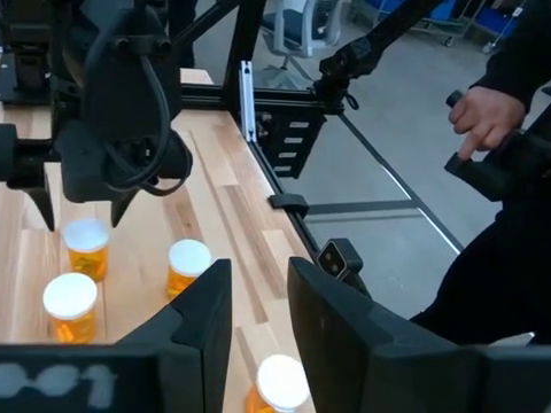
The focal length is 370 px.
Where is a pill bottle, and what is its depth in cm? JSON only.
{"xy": [70, 293], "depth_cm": 33.1}
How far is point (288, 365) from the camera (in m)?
0.33
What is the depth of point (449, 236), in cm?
200.1
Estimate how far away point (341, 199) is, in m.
2.07
